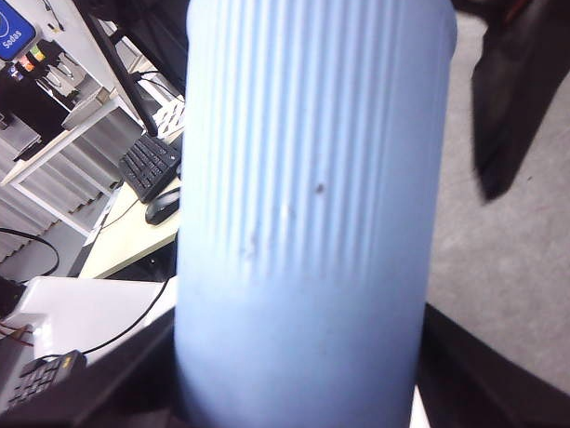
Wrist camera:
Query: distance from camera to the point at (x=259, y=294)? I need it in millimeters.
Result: approximately 81mm
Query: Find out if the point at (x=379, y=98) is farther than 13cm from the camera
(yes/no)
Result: no
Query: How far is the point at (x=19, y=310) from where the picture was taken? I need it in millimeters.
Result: approximately 689mm
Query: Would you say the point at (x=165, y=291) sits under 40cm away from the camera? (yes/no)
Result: no
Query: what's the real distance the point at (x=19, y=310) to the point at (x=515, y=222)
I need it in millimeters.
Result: approximately 722mm
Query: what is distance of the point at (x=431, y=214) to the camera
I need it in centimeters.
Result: approximately 8.9cm
